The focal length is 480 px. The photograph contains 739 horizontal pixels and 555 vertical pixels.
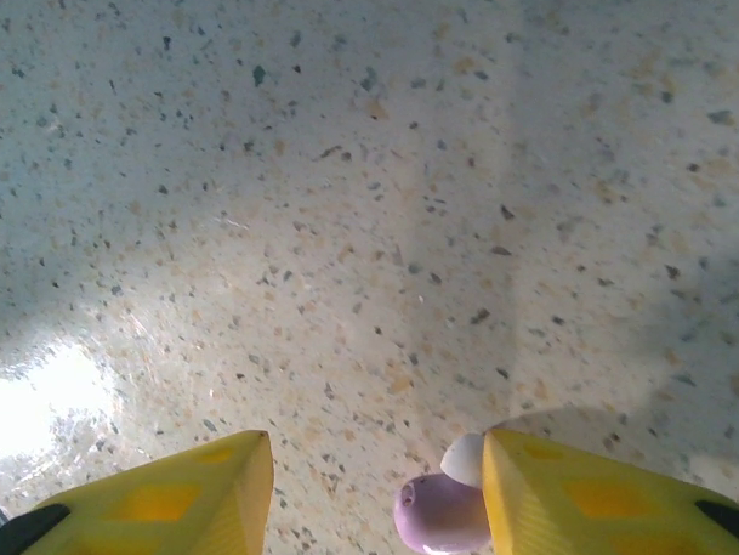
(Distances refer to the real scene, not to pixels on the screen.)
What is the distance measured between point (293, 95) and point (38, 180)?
0.295 ft

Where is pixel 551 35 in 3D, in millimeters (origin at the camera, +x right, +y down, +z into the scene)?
(33, -44, 85)

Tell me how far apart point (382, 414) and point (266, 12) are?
0.095m

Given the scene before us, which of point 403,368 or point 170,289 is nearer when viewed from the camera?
point 403,368

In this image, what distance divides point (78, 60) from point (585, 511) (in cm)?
15.5

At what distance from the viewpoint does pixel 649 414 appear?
0.296 ft

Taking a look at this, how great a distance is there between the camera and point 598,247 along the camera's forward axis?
8.8cm

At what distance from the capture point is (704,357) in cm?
8.5

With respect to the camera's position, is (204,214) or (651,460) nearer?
(651,460)

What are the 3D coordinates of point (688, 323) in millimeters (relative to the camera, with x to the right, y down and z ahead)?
(58, 8, 85)

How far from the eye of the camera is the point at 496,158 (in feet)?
0.303

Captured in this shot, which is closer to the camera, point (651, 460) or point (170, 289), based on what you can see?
point (651, 460)

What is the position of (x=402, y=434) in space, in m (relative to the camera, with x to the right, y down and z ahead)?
(0.008, 0.037, 0.111)

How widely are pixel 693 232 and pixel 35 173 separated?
0.553 feet

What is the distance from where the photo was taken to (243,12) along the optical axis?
0.350 feet

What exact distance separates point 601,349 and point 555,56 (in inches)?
2.18

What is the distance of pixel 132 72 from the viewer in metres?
0.121

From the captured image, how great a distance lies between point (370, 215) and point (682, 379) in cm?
6.8

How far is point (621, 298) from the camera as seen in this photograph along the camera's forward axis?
0.089 metres

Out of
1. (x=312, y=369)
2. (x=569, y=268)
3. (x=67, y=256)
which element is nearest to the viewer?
(x=569, y=268)

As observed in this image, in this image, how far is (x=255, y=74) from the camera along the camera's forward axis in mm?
108

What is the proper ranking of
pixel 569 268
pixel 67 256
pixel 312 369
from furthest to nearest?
pixel 67 256 > pixel 312 369 > pixel 569 268

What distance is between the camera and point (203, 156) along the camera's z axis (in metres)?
0.117
